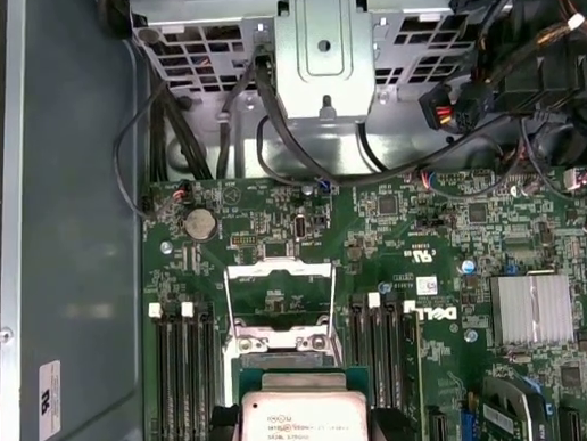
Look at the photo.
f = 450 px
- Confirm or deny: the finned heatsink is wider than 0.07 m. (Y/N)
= N
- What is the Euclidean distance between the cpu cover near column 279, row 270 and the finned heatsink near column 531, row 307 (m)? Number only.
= 0.159
